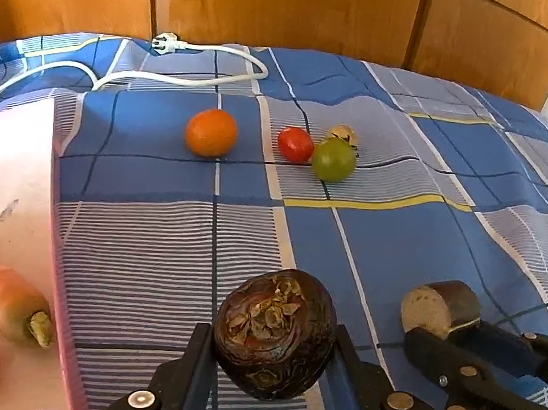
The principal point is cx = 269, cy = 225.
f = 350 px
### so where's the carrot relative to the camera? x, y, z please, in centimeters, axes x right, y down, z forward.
(-11.0, 2.8, 12.1)

